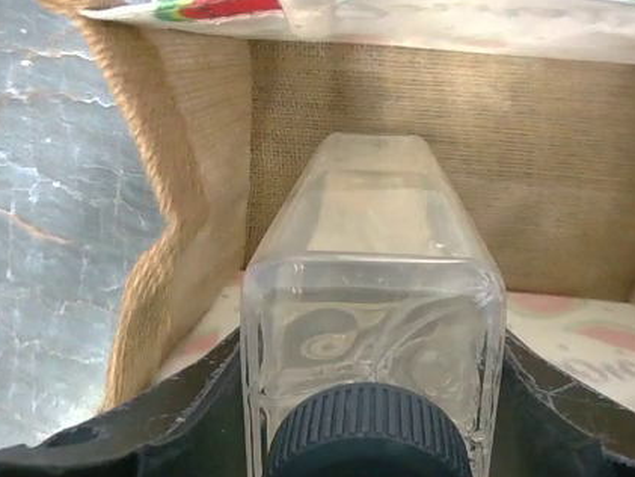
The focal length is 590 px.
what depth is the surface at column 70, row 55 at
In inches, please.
11.7 in or so.
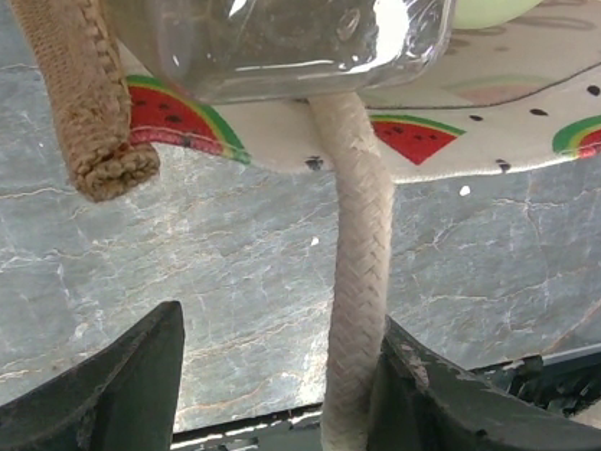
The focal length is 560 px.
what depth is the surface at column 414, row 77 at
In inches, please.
3.3 in or so.
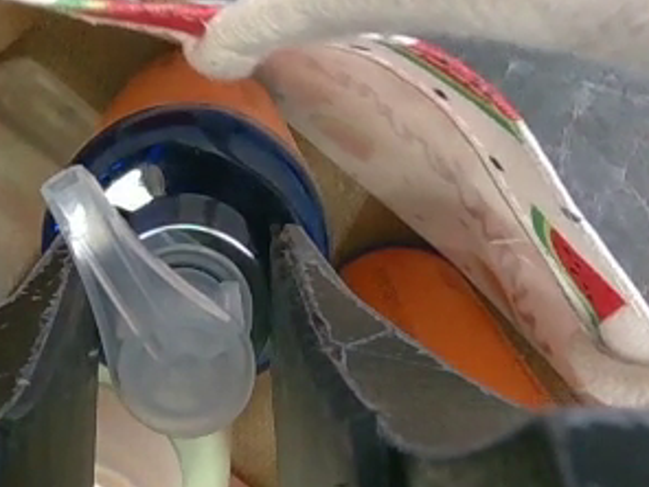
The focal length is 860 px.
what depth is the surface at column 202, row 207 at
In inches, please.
5.8 in or so.
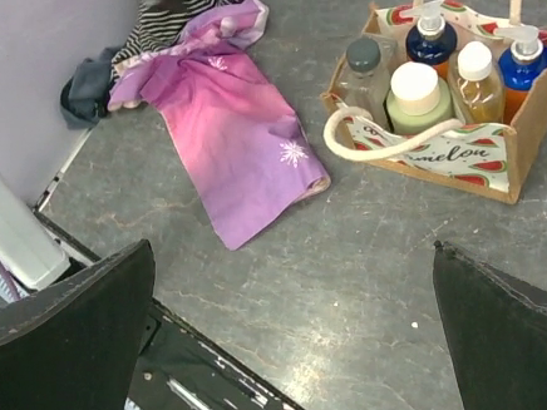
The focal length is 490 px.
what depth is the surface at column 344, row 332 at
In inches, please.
23.2 in or so.
